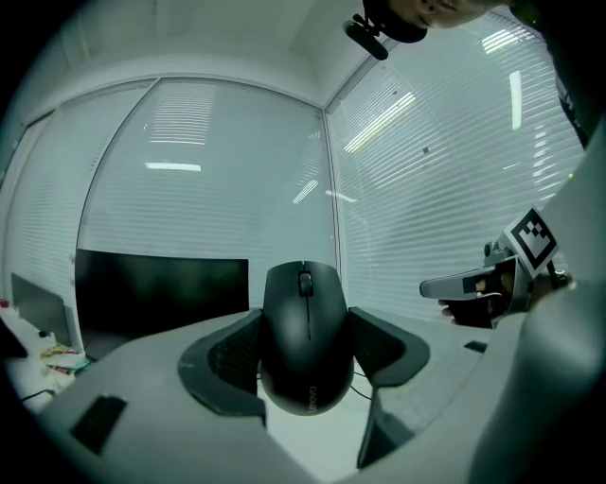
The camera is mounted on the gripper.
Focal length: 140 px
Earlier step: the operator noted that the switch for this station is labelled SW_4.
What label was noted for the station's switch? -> The switch was labelled SW_4.
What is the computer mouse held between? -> The two gripper jaws
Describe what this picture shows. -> A wide-angle view from a gripper shows a black computer mouse between its jaws, with a dark screen, glass panels with blinds, part of a person's face and another device with a square black-and-white marker around it.
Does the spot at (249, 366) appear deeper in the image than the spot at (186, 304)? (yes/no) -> no
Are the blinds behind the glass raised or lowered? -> The blinds are lowered.
